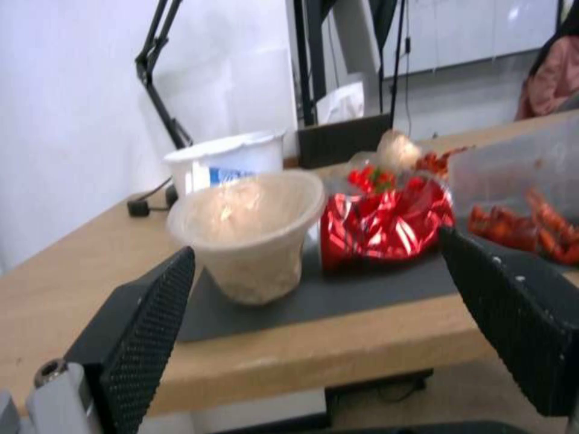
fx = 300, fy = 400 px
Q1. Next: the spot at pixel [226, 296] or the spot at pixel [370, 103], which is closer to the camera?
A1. The spot at pixel [226, 296].

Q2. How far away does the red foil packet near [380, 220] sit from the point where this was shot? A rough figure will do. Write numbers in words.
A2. Twenty-eight centimetres.

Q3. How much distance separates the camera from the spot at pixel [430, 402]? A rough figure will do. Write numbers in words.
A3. One hundred six centimetres.

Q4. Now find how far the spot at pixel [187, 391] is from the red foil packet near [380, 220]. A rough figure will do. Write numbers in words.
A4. Twenty centimetres.

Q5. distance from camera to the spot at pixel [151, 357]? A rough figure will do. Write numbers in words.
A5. Eight centimetres.

